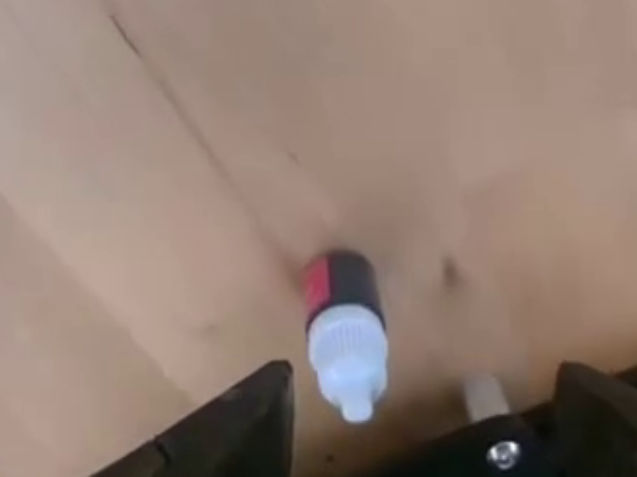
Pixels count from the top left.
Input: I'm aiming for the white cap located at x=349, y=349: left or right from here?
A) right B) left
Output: B
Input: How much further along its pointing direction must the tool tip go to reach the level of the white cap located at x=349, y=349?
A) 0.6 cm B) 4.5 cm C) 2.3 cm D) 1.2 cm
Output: C
